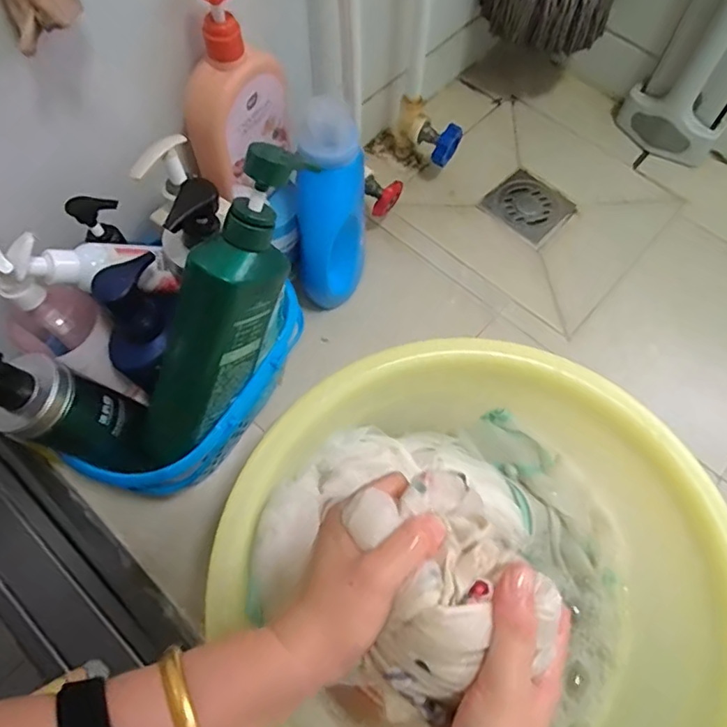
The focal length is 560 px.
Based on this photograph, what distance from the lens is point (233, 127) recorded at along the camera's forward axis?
0.50m

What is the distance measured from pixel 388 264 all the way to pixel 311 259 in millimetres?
142

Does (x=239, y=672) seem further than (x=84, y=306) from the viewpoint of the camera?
No

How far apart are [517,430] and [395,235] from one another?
32.6 centimetres

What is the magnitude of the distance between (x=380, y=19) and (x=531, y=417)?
1.575 feet

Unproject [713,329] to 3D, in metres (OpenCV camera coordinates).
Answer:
(0.436, -0.042, 0.699)

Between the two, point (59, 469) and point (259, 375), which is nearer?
point (259, 375)

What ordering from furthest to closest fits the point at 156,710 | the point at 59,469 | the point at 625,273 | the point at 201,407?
the point at 625,273 > the point at 59,469 > the point at 201,407 > the point at 156,710

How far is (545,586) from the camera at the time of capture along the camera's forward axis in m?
0.30

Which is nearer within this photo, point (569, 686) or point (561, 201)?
point (569, 686)

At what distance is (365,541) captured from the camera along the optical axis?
30.4cm

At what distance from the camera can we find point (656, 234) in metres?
0.75

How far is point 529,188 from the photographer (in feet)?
2.62

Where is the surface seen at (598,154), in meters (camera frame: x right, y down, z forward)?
(0.342, -0.305, 0.818)

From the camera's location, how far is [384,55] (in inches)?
26.72

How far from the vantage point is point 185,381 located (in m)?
0.46

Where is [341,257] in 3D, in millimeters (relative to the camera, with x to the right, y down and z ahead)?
(-23, -114, 599)

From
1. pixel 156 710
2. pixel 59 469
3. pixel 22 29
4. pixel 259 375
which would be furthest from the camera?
pixel 59 469

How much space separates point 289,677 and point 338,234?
1.343ft

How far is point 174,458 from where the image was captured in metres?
0.47

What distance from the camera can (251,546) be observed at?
41.9cm

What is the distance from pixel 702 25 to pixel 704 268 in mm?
291

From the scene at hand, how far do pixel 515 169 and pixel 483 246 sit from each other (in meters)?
0.15
